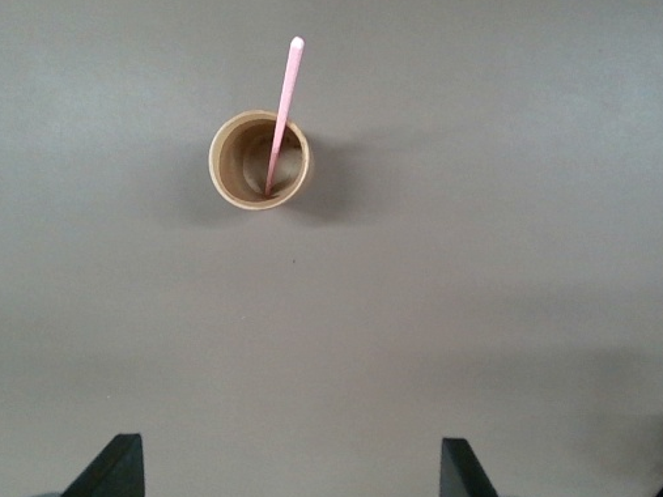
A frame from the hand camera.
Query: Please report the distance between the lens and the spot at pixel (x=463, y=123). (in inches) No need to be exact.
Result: 21 inches
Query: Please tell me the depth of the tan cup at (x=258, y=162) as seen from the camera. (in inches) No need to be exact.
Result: 21 inches
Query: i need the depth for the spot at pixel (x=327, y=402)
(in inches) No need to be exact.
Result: 23 inches
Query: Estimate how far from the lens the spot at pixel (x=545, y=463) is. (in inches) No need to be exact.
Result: 23 inches
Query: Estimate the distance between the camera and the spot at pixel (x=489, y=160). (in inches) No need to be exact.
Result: 21 inches
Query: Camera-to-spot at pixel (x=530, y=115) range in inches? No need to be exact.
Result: 21 inches
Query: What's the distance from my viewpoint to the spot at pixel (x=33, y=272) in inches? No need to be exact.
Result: 22 inches
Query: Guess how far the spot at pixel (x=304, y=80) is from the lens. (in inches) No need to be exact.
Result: 21 inches
